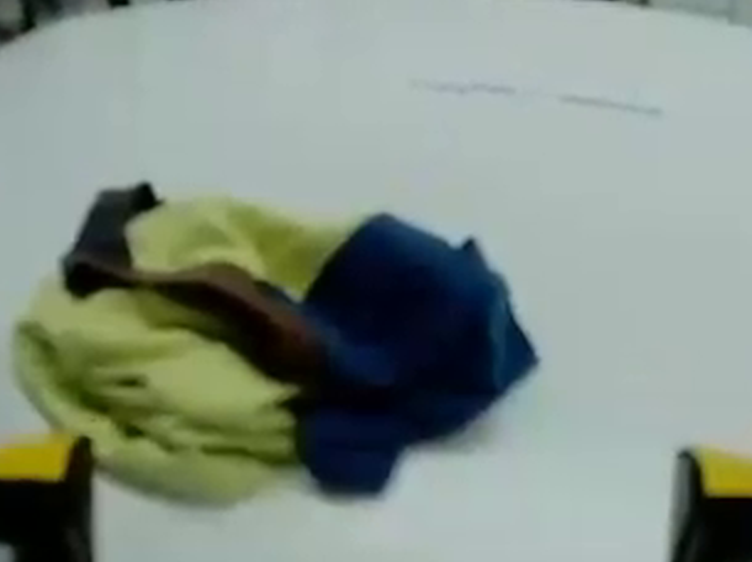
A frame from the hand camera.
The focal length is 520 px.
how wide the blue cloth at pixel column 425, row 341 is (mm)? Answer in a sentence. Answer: My estimate is 101 mm.
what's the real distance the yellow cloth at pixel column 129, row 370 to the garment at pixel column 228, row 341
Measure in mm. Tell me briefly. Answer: Roughly 49 mm in a straight line.
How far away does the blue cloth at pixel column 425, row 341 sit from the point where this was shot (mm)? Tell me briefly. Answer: About 210 mm from the camera.
